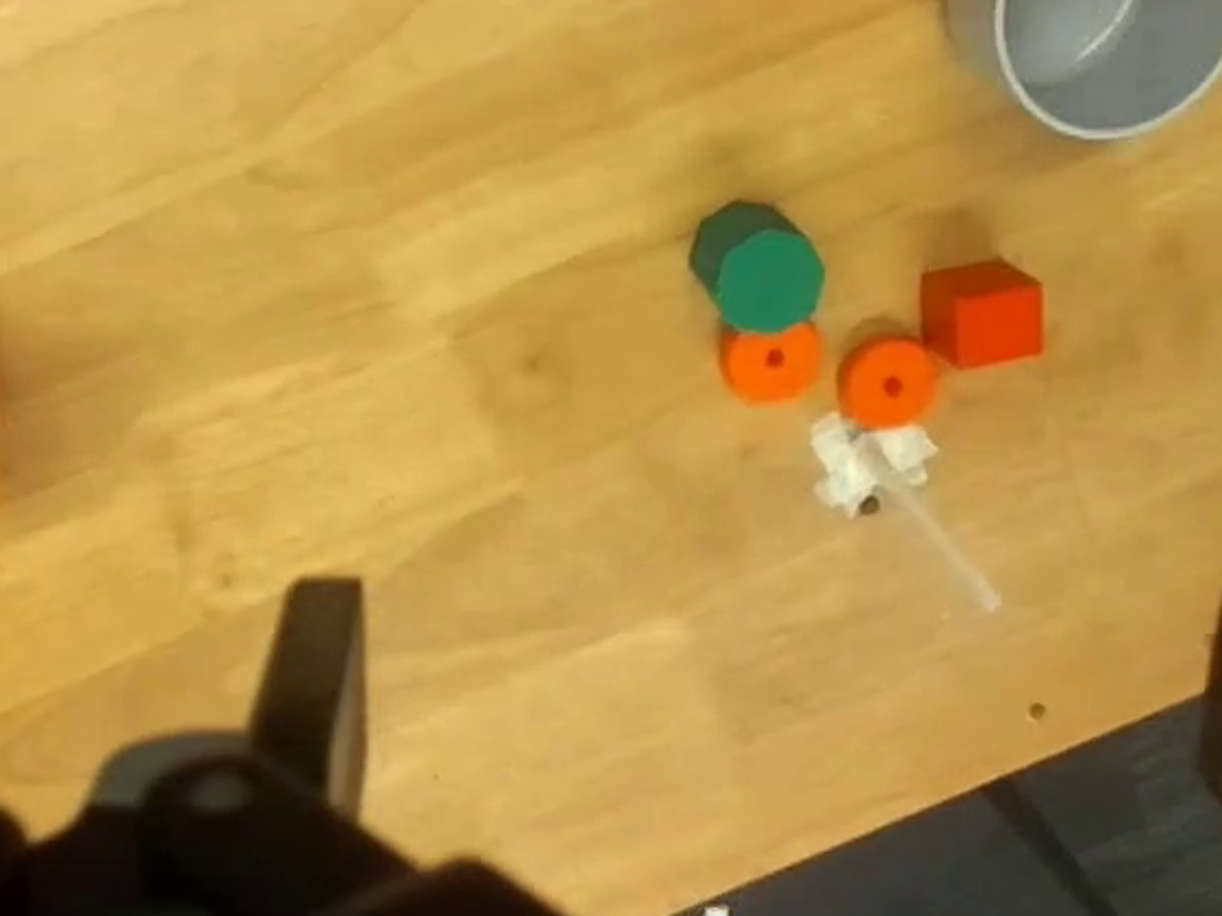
Q1. Claim one: the red block seen at 983,300 sits left of the green block seen at 753,257. Claim two: the red block seen at 983,300 sits right of the green block seen at 753,257. Which claim is false, the first claim or the second claim?
A1. the first claim

Q2. Which direction, right or left, would the red block seen at 983,300 need to go to end up on the other side of the green block seen at 753,257 as seen by the camera?
A2. left

